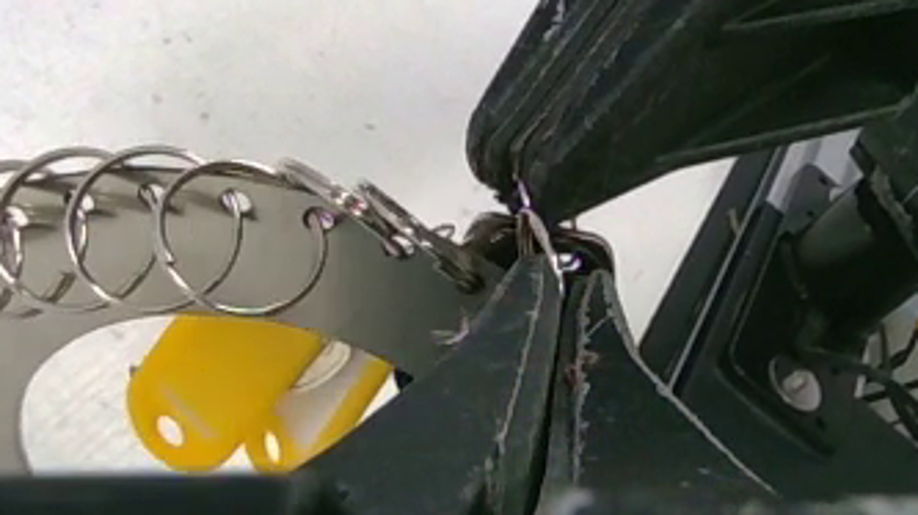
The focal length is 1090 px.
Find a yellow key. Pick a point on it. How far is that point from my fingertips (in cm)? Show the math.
Where the fingertips would meet: pixel (564, 288), depth ≈ 14.9 cm
Yellow key: pixel (205, 392), depth ≈ 17.5 cm
Forward = object depth - fingertip depth = 17.5 - 14.9 = 2.6 cm
Right of the fingertips ≈ -5.9 cm
Down from the fingertips ≈ 2.0 cm
Distance = √(forward² + right² + down²) = √(2.6² + (-5.9)² + 2.0²) = 6.8 cm
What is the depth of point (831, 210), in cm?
55.3
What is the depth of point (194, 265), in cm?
14.9
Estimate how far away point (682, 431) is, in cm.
8.9
